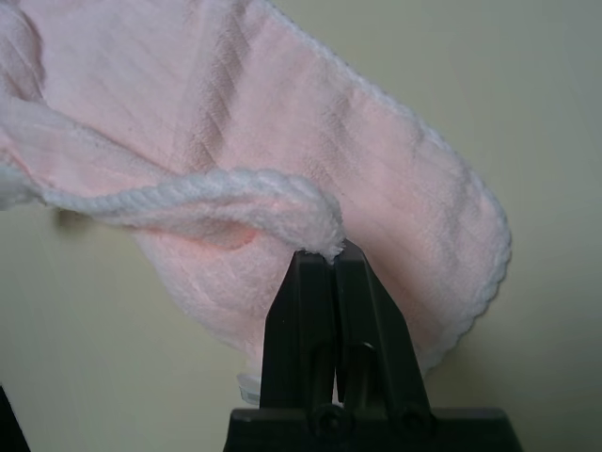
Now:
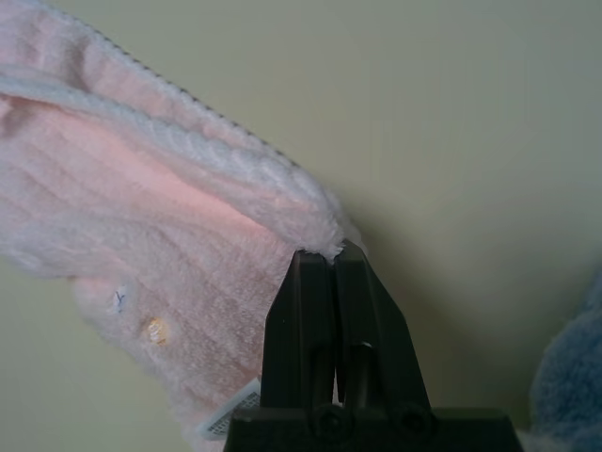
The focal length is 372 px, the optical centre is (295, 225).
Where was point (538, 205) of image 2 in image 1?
out of view
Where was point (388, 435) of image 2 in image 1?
on the gripper
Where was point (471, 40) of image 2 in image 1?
out of view
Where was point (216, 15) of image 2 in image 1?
out of view
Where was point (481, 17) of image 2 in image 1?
out of view
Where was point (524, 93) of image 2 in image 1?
out of view
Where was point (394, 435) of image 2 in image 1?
on the gripper
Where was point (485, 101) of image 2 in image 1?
out of view
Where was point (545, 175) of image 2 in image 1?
out of view
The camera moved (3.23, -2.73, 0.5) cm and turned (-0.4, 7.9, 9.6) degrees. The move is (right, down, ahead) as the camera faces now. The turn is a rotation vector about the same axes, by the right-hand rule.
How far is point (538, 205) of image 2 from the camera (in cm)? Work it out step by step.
Same point in image 1: out of view, so can't triangulate
Depth ≈ 17.4 cm
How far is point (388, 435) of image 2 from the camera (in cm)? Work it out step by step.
Same point in image 1: it moves with the camera, so can't triangulate
Depth ≈ 6.2 cm
